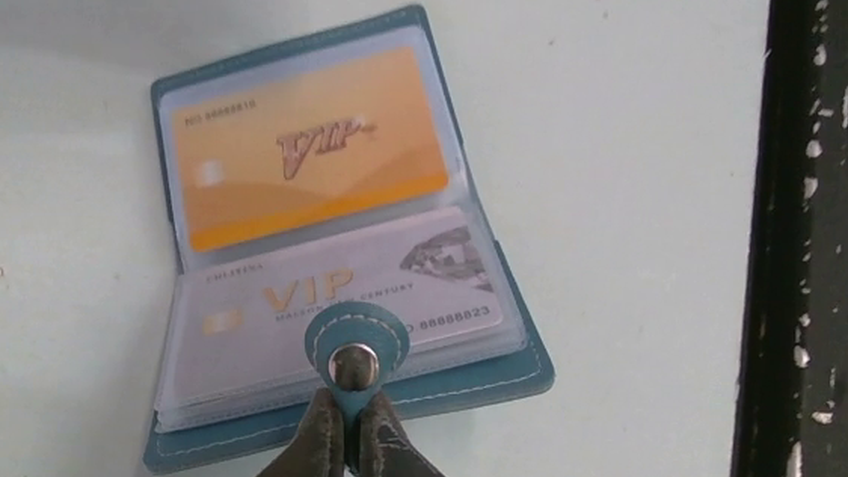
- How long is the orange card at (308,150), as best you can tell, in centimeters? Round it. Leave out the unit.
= 8
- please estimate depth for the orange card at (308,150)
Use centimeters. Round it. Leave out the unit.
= 21
